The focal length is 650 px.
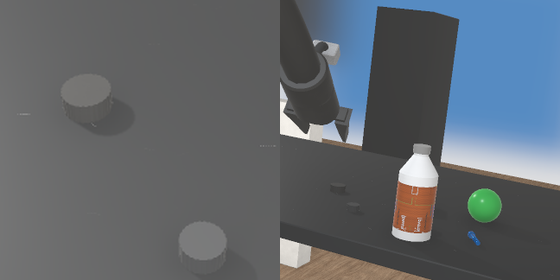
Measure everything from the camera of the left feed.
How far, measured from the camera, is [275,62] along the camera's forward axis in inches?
17.92

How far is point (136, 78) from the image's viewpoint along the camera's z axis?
451mm

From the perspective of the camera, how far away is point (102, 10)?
1.682ft

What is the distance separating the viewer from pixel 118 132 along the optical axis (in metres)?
0.414
